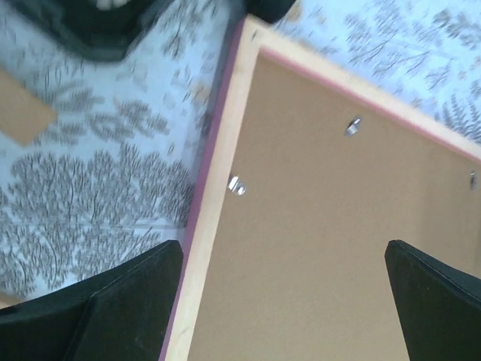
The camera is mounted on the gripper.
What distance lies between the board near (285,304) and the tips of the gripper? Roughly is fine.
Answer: around 152mm
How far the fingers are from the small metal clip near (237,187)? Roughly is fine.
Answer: around 115mm
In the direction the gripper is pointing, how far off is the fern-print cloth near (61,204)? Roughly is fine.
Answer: around 48mm
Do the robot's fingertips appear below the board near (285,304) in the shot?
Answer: no
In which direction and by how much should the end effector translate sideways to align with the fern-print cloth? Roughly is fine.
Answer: left by 133mm
